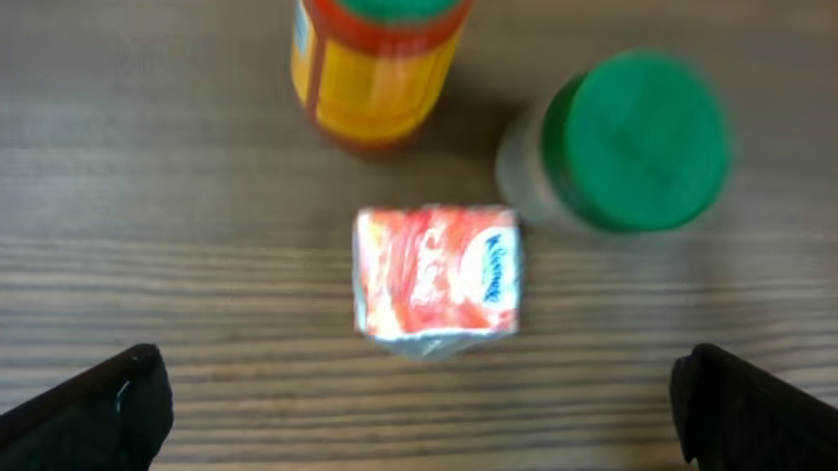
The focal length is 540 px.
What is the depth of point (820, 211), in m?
0.295
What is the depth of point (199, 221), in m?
0.241
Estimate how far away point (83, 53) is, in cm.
24.0
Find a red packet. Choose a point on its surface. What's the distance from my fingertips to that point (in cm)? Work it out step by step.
Where the fingertips would meet: at (424, 373), depth ≈ 9.5 cm
Red packet: at (437, 254), depth ≈ 22.2 cm
Ahead = object depth - fingertip depth = 22.2 - 9.5 = 12.7 cm
Right of the fingertips ≈ 0.4 cm
Down from the fingertips ≈ -0.4 cm
Straight-line distance = √(ahead² + right² + down²) = √(12.7² + 0.4² + (-0.4)²) = 12.7 cm
